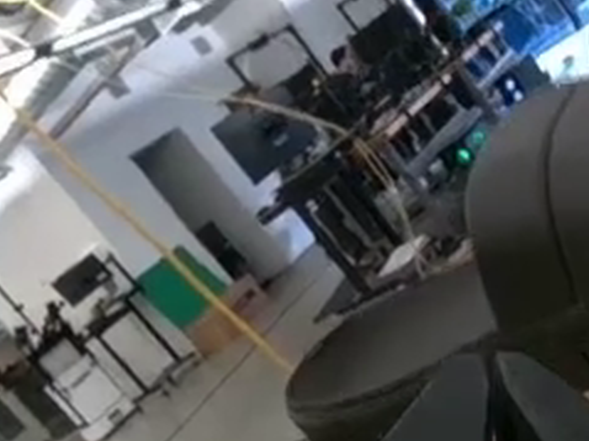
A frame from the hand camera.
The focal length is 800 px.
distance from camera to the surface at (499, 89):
478 centimetres
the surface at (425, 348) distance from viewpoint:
23 centimetres
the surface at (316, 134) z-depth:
462 centimetres
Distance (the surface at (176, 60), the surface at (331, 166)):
123 centimetres
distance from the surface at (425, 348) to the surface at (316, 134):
443 centimetres
